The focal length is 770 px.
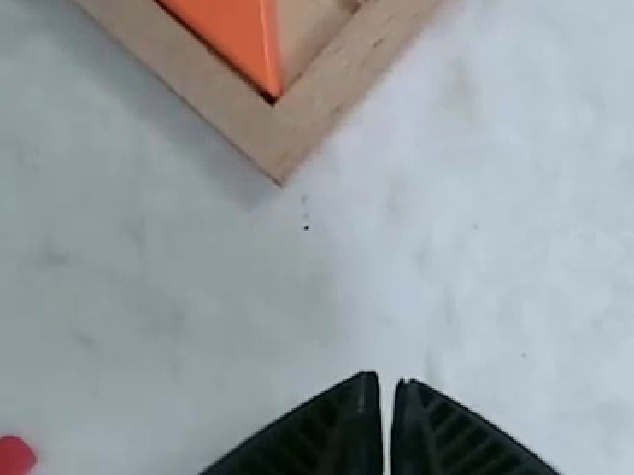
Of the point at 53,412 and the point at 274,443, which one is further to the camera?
the point at 53,412

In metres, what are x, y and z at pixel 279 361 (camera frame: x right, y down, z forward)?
(-0.007, 0.024, 0.150)

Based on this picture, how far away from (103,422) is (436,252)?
0.072m

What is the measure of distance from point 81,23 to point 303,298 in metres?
0.066

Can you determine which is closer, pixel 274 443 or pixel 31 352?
pixel 274 443

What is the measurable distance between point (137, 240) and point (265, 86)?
39 mm

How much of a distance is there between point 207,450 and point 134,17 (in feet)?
0.265

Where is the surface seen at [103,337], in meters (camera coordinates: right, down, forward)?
(-0.041, 0.019, 0.153)

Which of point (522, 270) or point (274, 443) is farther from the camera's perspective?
point (522, 270)

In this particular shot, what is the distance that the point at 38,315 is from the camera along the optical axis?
0.504 feet

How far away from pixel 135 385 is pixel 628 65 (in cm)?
11.1

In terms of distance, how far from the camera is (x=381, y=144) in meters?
0.147

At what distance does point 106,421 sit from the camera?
0.153 m

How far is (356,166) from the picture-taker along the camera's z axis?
0.147 m

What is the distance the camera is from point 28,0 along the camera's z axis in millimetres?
153

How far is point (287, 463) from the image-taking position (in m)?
0.107

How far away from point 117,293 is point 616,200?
0.097 metres

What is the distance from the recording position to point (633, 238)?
14.4 cm

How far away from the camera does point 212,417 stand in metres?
0.152

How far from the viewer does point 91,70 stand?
152mm

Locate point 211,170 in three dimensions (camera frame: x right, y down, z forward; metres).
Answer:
(-0.020, -0.013, 0.150)
